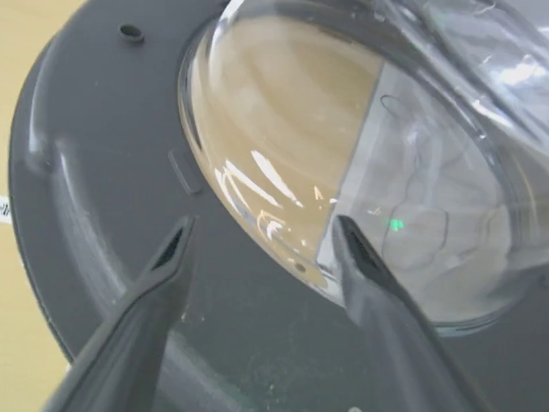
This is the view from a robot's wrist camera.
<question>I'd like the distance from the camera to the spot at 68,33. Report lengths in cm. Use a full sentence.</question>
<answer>The distance from the camera to the spot at 68,33 is 18.3 centimetres.</answer>
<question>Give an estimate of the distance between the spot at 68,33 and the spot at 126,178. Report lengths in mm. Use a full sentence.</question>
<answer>The spot at 126,178 lies at a distance from the spot at 68,33 of about 99 millimetres.</answer>
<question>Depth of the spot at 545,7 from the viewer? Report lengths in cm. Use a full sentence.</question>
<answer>The spot at 545,7 lies at roughly 34.3 centimetres from the camera.</answer>
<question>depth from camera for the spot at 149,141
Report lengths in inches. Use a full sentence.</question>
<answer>The camera is separated from the spot at 149,141 by 6.9 inches.</answer>
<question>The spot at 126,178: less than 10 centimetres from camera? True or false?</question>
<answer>false</answer>
